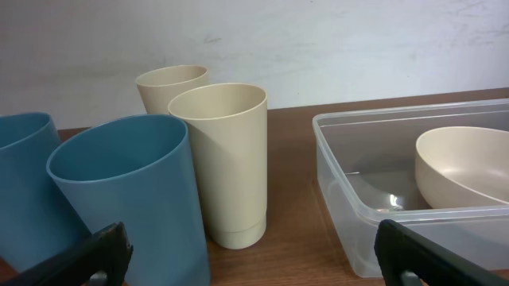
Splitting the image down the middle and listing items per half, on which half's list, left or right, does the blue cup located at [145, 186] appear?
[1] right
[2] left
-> 2
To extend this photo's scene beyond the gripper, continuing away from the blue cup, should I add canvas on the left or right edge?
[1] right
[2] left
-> 1
